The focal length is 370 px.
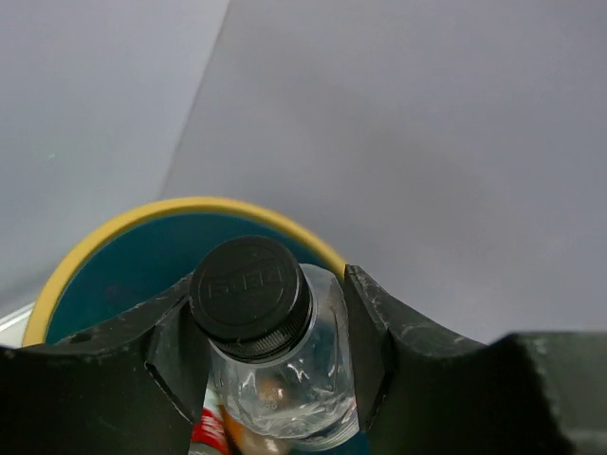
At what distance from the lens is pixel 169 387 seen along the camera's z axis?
0.08 meters

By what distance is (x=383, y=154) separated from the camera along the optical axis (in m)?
0.36

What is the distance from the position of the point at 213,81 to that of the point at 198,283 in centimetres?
37.8

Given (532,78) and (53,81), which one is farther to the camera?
(53,81)

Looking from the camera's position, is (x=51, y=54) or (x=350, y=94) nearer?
(x=51, y=54)

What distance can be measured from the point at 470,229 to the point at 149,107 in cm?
35.7

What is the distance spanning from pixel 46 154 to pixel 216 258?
327 millimetres

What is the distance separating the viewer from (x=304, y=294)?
10.8 centimetres

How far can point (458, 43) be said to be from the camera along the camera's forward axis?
0.29m

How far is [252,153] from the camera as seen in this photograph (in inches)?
17.25

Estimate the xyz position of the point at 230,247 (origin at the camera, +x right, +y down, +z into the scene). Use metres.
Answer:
(-0.020, 0.005, 0.112)

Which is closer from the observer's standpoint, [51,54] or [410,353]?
[410,353]

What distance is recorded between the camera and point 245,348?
0.10m

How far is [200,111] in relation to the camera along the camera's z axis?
45.4 centimetres

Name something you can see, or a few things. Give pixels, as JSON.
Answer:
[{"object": "red label", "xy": [202, 431]}, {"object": "clear plastic bottle", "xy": [289, 384]}]

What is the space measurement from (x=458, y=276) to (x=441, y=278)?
0.02 meters

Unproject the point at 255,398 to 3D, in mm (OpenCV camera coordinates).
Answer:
(-15, 60, 133)

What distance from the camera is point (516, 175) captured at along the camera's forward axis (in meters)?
0.31
